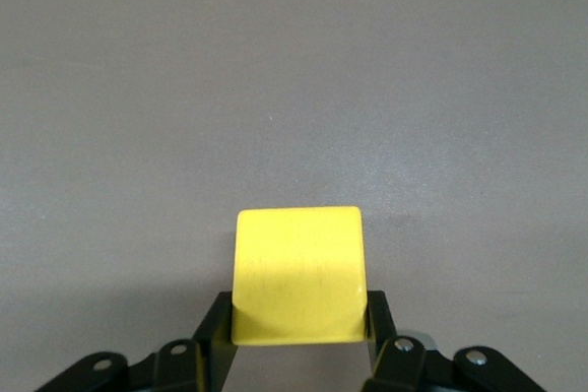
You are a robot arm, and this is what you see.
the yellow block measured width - 48 millimetres
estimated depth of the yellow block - 141 millimetres
